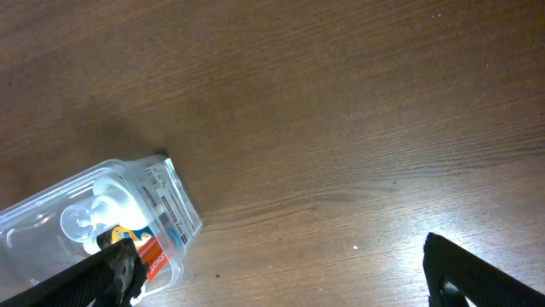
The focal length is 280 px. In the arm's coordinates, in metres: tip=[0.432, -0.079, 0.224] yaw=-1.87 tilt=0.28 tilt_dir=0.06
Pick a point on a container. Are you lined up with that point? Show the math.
Container: pixel (128, 194)
Where the gripper would land: (291, 150)
Error right in the picture ≈ -0.141 m
Error up in the picture ≈ -0.028 m
Picture right, in the arm's axes = (cos(yaw), sin(yaw)) = (cos(-1.87), sin(-1.87)) = (-0.295, -0.956)
Picture up, in the arm's axes = (-sin(yaw), cos(yaw)) = (0.956, -0.295)
Move = error right × picture right + error up × picture up = -0.141 × (-0.295, -0.956) + (-0.028) × (0.956, -0.295) = (0.015, 0.143) m
New position = tip + move = (0.432, -0.079) + (0.015, 0.143) = (0.447, 0.064) m
Length of the move = √(0.015² + 0.143²) = 0.144 m
Lined up (within 0.02 m)? 0.144 ≥ 0.02, so no
